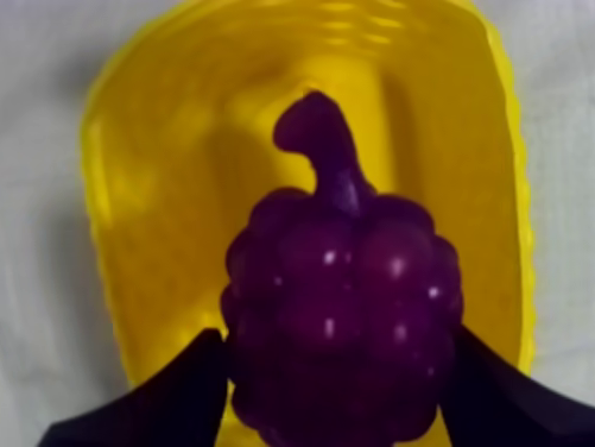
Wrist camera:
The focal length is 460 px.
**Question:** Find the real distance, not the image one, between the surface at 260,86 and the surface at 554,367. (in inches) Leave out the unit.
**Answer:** 11.2

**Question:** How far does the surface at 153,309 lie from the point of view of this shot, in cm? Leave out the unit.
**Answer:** 21.5

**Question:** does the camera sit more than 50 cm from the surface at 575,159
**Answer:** No

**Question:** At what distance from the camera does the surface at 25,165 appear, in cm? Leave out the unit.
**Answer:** 31.3

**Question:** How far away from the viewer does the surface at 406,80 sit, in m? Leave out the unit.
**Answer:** 0.257

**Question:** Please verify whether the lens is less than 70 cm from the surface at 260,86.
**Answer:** Yes

